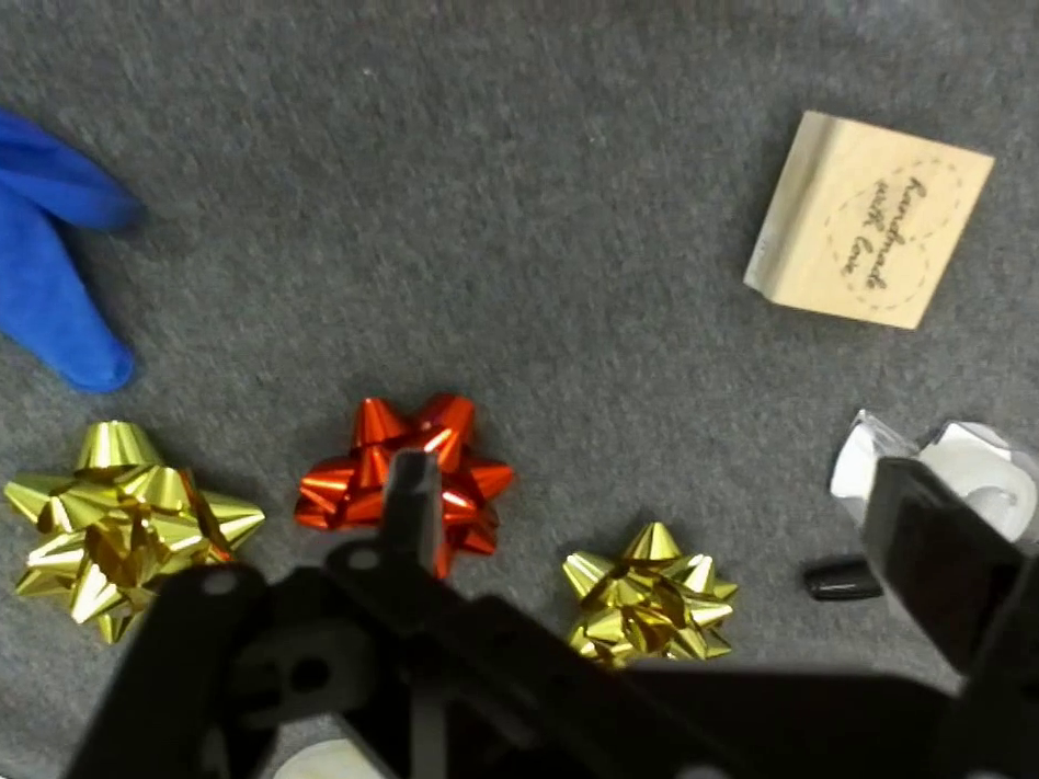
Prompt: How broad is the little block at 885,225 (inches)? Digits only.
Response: 2.1

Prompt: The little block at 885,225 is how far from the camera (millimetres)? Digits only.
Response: 223

